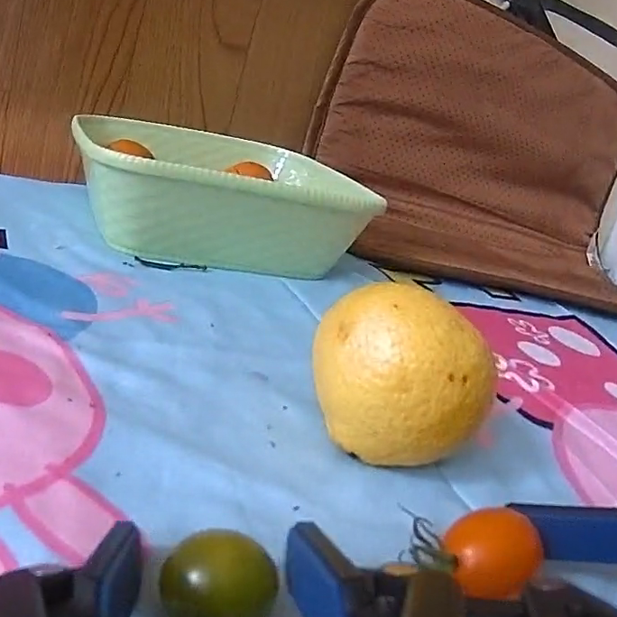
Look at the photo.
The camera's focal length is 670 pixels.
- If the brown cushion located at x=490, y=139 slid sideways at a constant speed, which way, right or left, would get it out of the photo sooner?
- right
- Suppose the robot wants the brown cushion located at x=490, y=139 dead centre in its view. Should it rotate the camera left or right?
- right
